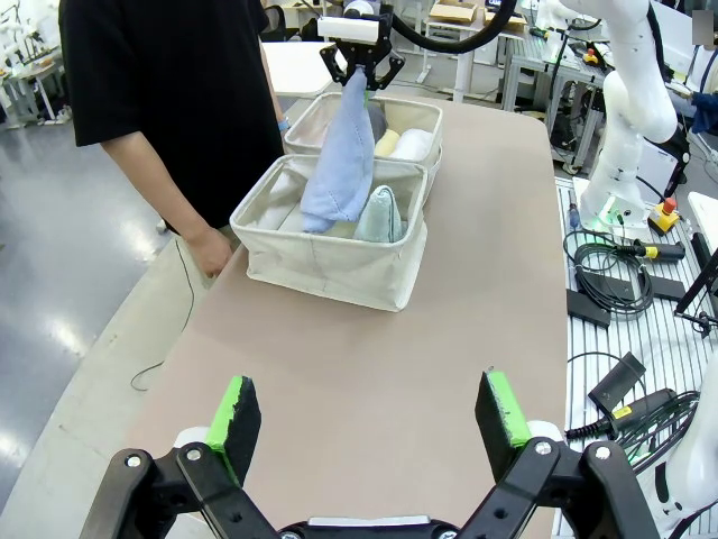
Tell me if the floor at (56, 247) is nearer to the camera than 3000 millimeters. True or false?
true
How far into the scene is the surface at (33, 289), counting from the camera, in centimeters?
~187.0 centimeters
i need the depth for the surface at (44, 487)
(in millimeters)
~1131 millimeters
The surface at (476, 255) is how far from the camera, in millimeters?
~707 millimeters
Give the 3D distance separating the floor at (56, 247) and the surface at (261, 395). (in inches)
~94.7 inches
